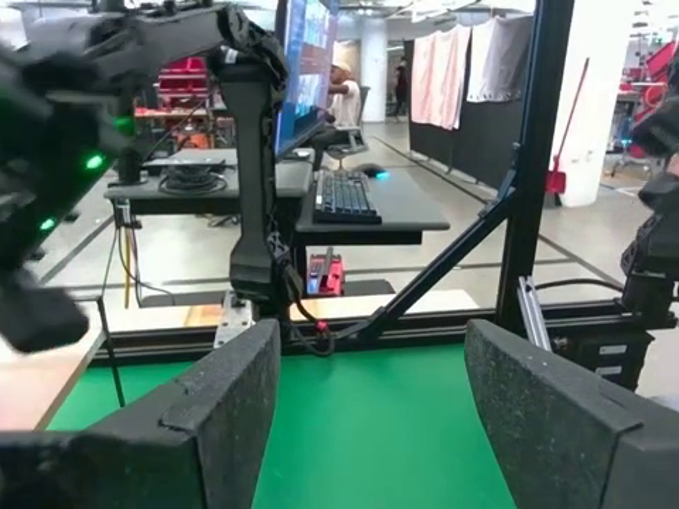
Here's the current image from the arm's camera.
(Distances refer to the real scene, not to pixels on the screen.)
distance from point 463,323 to point 259,269 is roughly 0.33 m
From the lens, point 678,354 is about 2.22 m away.
The camera sees point 528,398 at a depth of 0.08 m.
